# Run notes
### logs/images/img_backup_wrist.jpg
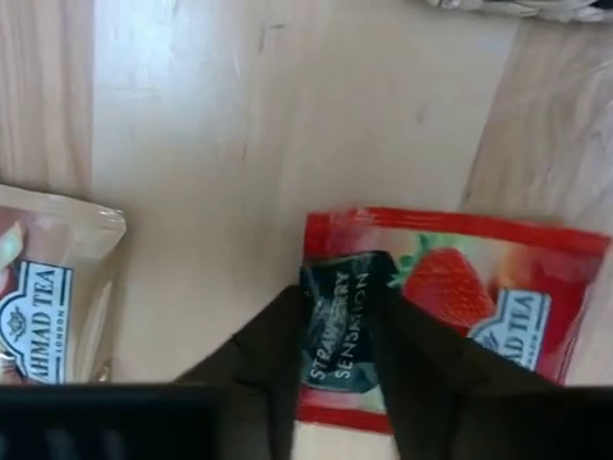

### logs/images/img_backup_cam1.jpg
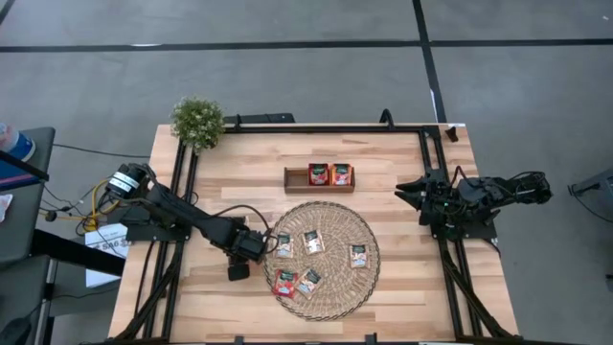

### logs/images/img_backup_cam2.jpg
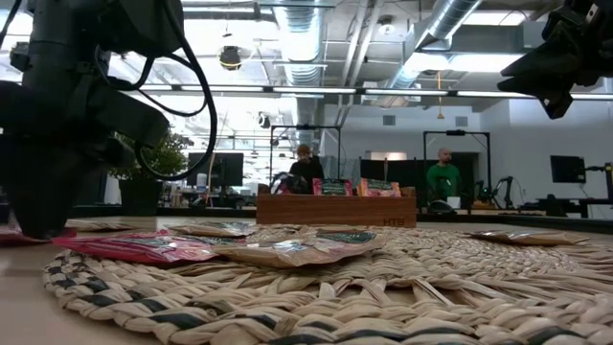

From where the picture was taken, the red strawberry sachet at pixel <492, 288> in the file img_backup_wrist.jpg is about 9.8 cm away.
